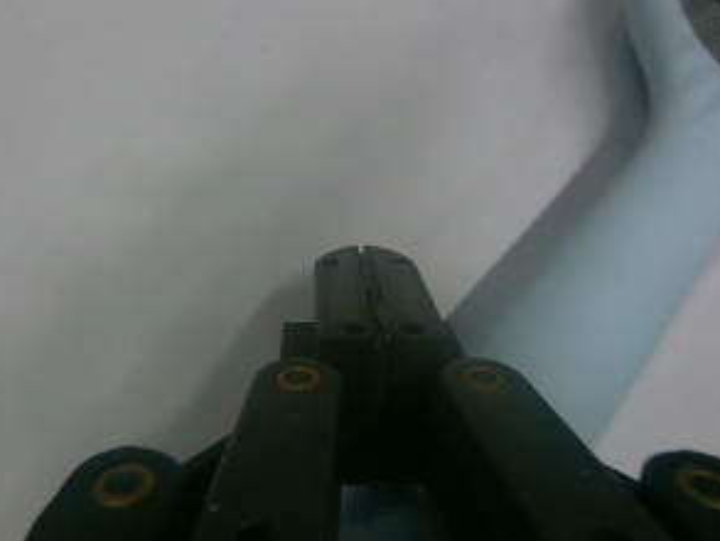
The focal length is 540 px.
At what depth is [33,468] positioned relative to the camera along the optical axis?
0.356 ft

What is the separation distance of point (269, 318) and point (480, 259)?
0.155 feet

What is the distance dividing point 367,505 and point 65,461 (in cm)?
6.9

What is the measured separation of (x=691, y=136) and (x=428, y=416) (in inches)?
3.36

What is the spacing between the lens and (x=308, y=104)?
12.7 centimetres

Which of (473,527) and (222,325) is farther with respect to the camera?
(222,325)

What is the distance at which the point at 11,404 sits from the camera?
112 mm

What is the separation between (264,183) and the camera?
12.3cm

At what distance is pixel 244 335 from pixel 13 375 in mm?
54

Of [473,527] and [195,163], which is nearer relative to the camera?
[473,527]

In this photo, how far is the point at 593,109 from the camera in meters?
0.125

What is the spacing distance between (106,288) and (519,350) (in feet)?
0.292

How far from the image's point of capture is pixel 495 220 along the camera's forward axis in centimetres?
11.9

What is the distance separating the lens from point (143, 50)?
0.133 m

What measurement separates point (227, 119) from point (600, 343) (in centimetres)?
9.6

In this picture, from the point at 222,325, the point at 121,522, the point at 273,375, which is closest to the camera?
the point at 121,522

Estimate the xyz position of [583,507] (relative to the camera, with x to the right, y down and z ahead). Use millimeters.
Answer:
(22, 23, 54)

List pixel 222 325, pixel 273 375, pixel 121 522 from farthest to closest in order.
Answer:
1. pixel 222 325
2. pixel 273 375
3. pixel 121 522

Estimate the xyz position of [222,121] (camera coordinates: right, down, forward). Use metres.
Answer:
(-0.033, -0.036, 0.127)

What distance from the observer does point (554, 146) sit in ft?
0.403

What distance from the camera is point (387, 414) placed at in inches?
3.21

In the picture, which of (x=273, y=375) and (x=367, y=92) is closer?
(x=273, y=375)

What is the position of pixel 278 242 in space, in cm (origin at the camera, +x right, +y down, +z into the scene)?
(-1.8, -0.6, 11.9)
